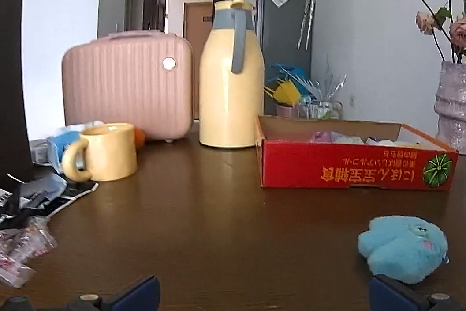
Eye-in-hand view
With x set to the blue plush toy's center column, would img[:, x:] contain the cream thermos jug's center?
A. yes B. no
B

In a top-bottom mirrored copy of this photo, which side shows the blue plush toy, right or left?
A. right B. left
A

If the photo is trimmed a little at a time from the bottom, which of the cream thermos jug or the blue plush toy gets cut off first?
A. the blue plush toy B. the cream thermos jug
A

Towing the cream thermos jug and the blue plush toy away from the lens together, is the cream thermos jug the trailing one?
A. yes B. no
B

